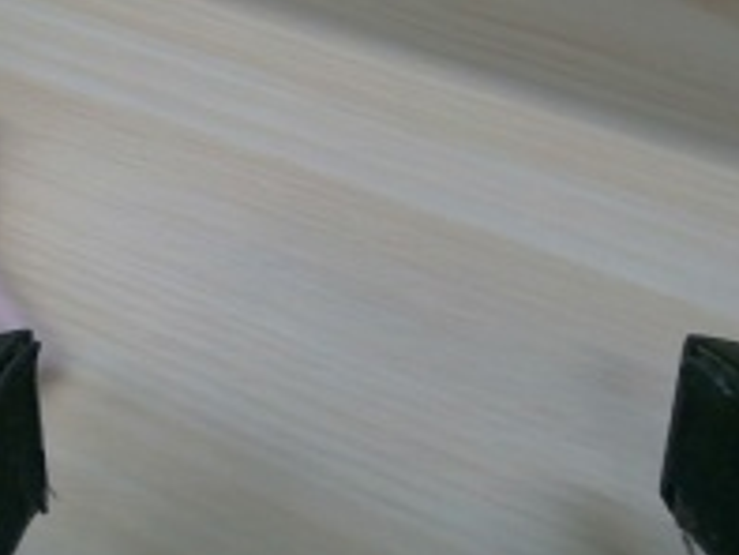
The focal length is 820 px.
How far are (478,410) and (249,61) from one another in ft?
0.279

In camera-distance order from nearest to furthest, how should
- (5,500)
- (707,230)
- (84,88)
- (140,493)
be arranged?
1. (5,500)
2. (140,493)
3. (707,230)
4. (84,88)

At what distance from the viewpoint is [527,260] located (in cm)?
13.8

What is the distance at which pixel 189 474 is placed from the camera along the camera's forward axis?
0.119 metres

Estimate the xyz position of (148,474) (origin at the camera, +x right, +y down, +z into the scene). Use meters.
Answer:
(-0.034, 0.030, 0.119)

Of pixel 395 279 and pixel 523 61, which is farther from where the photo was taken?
pixel 523 61

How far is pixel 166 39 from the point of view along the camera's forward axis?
16.9cm

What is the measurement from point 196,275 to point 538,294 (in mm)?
57

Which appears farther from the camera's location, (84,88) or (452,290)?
(84,88)

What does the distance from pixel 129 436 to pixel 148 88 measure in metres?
0.074

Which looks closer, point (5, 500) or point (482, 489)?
point (5, 500)

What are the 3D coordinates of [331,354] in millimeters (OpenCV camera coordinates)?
(-6, 12, 129)

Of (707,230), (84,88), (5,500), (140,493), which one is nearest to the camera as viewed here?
(5,500)

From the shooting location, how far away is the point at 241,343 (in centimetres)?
13.1

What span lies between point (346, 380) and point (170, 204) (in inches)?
1.88

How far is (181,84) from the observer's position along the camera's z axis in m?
0.162

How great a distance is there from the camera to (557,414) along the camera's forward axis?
12.4 cm

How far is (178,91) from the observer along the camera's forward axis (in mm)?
160

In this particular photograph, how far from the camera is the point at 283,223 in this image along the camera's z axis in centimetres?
14.3

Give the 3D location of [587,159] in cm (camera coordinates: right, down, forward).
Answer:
(3.8, -2.0, 15.0)

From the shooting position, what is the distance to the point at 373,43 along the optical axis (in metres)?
0.166

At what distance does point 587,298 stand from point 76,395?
8.3cm

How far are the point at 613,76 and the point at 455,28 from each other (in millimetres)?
32
